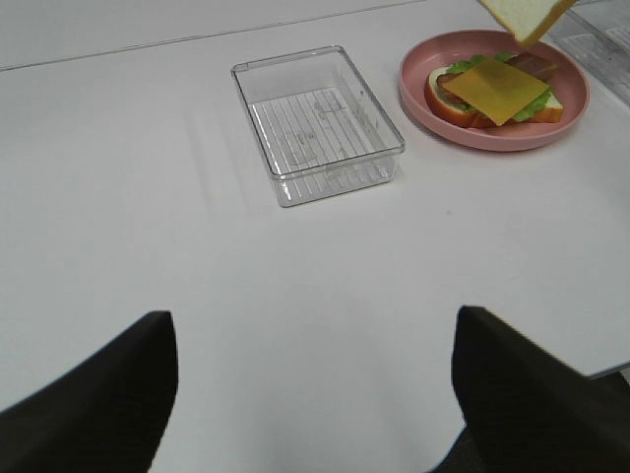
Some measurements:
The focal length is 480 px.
what is distance between pixel (114,127) and pixel (461,200)
A. 71.2 cm B. 131.1 cm C. 38.7 cm
=> C
What's the depth to pixel (350,137)?
A. 96.8 cm B. 173.3 cm C. 54.1 cm
=> C
If you measured straight from pixel (226,260) to pixel (181,398) with a ruler, what would you get?
A. 12.3 cm B. 6.4 cm C. 23.5 cm
=> A
closer to camera: pixel (114,127) or pixel (562,252)?
A. pixel (562,252) B. pixel (114,127)
=> A
Pixel (226,260): less than 70 cm from camera?
A. No B. Yes
=> B
How far back from pixel (362,374) is pixel (461,200) along the optical axis?
A. 18.0 cm B. 11.4 cm C. 7.2 cm
=> B
